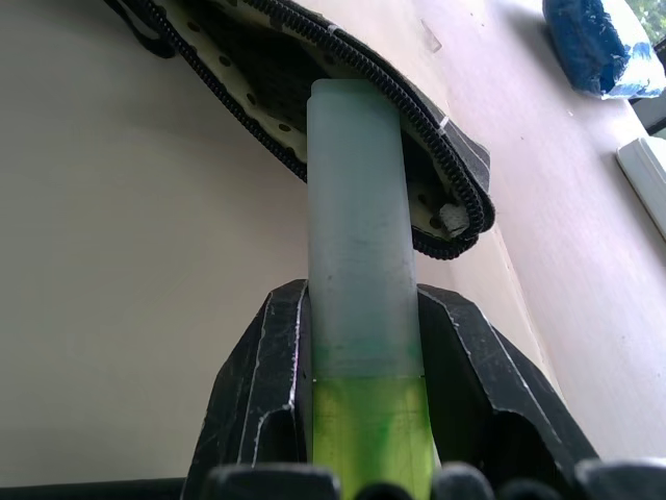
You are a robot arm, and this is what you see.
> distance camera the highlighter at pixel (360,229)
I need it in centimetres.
Around 8.9 cm
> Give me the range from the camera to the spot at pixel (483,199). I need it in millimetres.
Around 94 mm
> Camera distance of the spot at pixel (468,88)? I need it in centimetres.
Around 27.3 cm
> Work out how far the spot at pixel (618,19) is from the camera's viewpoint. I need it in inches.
Around 14.1 in
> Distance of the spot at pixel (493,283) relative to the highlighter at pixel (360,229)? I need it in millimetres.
Around 129 mm
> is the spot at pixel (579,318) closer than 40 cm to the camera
Yes
